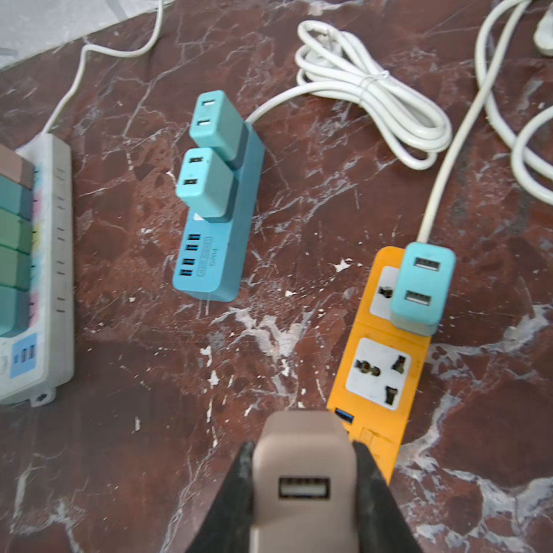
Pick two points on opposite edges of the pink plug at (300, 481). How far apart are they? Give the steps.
Real span ~ 2.6 cm
Edges: (252, 481), (357, 481)
Apparent span = 357 - 252 = 105 px
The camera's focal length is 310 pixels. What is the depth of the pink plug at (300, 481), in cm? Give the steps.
Depth = focal length * real span / apparent span = 310 * 2.6 / 105 = 7.7 cm
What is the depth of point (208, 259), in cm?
26.9
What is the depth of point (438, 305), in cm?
15.9
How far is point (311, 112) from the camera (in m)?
0.32
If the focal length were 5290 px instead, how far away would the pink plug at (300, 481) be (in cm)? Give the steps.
Depth = focal length * real span / apparent span = 5290 * 2.6 / 105 = 131.0 cm
